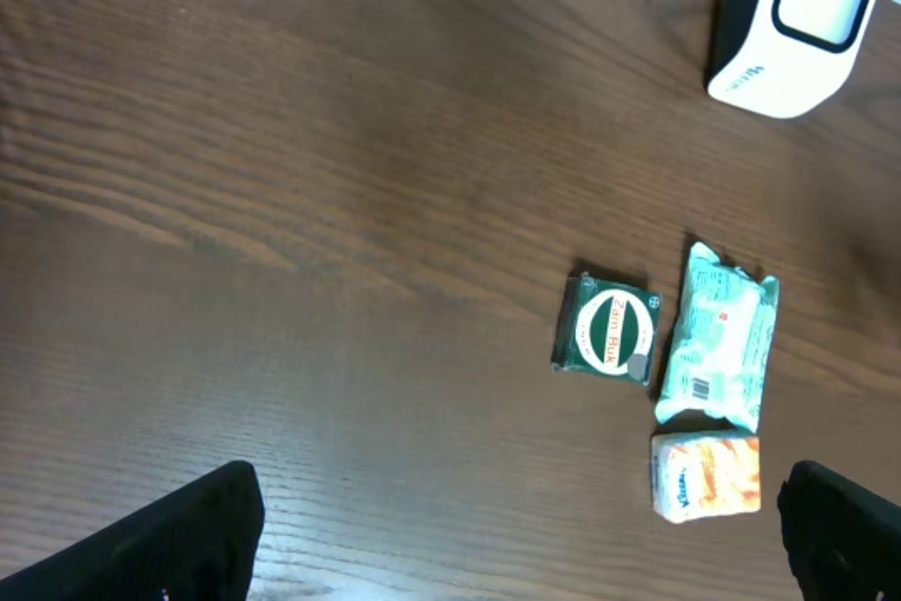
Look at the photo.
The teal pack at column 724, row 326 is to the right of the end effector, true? yes
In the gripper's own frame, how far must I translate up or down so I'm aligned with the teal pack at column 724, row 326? 10.8 centimetres down
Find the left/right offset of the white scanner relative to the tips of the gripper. 18.0 centimetres right
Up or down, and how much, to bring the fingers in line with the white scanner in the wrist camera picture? 7.1 centimetres up
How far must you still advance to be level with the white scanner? ~33.2 centimetres
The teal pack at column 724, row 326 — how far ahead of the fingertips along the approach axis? ~26.0 centimetres
